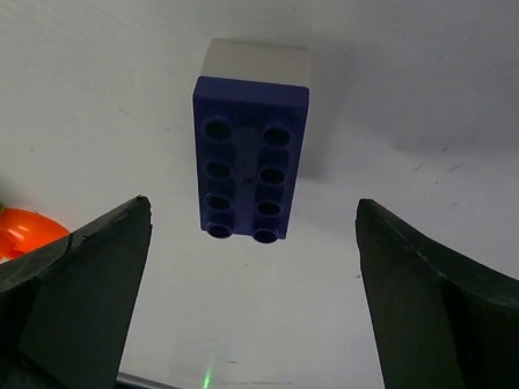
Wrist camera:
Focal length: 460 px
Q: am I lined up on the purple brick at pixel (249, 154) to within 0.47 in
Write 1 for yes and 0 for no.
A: 0
